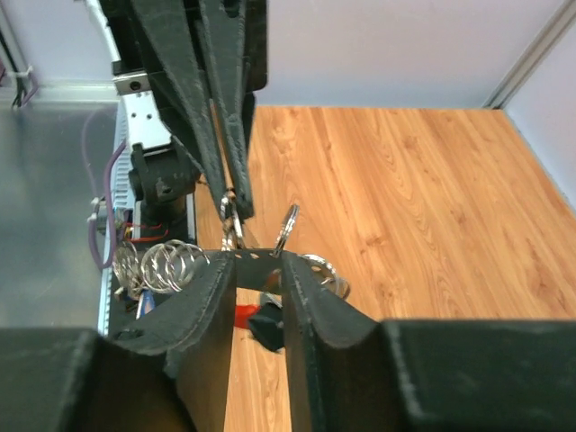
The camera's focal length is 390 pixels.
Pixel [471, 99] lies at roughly 0.936 m from the camera.
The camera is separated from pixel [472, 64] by 0.850 m.
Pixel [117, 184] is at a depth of 0.600 m.
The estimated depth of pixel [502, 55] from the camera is 0.844 m.
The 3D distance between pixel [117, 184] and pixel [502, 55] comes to 0.820 m.
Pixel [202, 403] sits 0.074 m from the camera.
